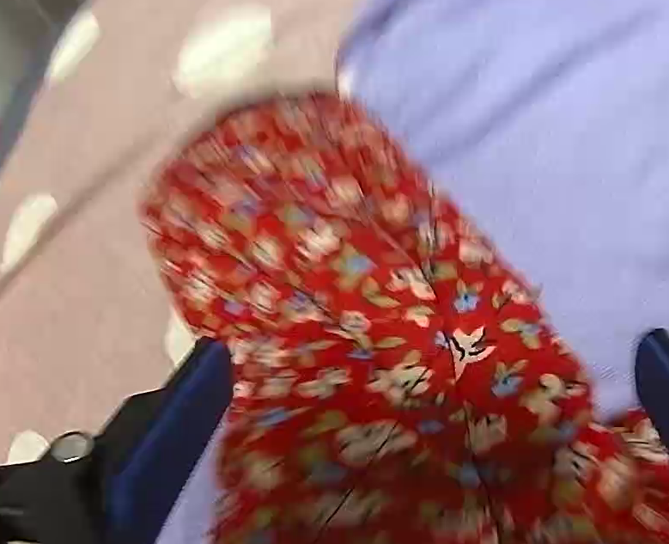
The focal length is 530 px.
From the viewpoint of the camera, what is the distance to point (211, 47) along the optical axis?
0.331 metres

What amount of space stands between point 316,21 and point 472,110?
12.0cm

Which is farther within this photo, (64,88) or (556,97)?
(64,88)

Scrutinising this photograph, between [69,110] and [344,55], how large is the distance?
0.251 m

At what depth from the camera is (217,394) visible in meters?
0.111

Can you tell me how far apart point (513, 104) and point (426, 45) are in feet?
0.197

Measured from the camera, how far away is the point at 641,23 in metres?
0.228

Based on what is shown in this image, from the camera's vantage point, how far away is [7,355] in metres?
0.350

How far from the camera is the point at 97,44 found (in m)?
0.395

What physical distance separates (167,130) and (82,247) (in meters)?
0.100

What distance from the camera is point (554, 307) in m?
0.218

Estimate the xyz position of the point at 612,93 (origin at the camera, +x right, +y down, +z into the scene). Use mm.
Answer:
(138, -88, 226)

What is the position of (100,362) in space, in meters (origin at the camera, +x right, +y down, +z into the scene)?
(-0.149, 0.060, 0.308)

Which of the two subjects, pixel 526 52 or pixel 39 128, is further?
pixel 39 128

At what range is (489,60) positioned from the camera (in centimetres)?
25.0

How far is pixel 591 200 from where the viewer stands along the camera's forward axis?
0.726 ft

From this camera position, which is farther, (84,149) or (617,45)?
(84,149)

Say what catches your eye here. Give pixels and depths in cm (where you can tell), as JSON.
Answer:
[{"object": "red sleeve", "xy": [367, 297]}, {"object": "bed", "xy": [608, 91], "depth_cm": 22.7}]
